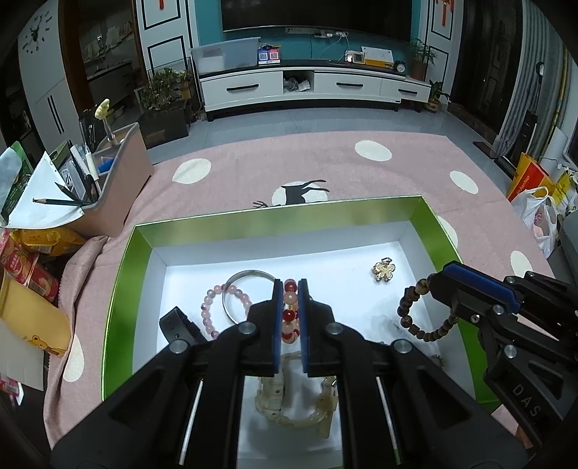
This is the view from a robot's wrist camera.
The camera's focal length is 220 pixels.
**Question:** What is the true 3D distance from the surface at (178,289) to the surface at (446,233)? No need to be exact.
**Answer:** 0.26 metres

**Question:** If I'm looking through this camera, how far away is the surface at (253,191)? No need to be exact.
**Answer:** 0.30 metres

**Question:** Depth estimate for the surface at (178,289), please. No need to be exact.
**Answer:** 0.21 metres

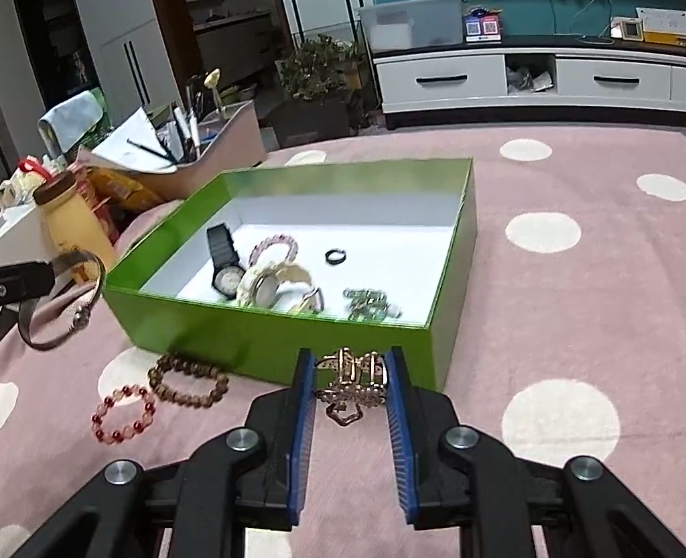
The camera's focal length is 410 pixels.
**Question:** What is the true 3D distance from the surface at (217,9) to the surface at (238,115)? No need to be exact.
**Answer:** 3.95 metres

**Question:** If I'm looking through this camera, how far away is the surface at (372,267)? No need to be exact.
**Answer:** 0.36 metres

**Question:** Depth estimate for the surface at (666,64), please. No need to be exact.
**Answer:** 1.25 metres

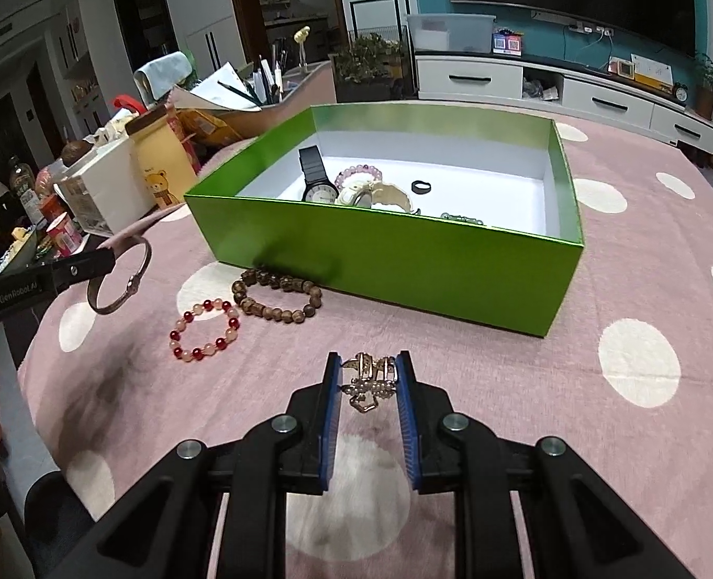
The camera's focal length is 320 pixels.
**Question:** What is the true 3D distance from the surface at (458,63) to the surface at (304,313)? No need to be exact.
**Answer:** 1.79 metres

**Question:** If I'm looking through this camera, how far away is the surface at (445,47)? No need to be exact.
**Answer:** 1.36 metres

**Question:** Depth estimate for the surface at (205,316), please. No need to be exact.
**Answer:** 0.24 metres

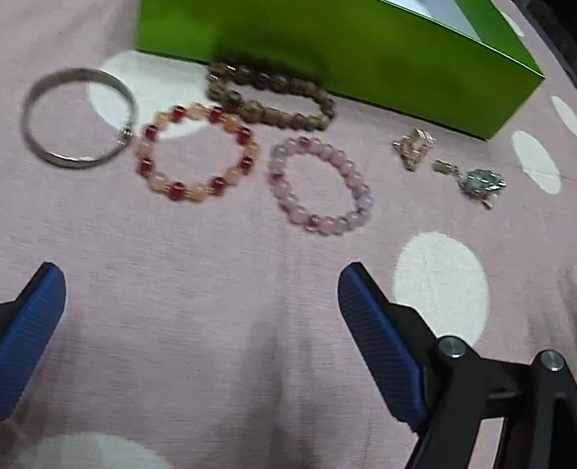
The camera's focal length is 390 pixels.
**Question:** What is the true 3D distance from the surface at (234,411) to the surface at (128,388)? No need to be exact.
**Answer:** 0.04 metres

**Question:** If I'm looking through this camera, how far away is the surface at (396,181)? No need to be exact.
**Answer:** 0.23 metres

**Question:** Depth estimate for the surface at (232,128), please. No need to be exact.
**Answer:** 0.20 metres

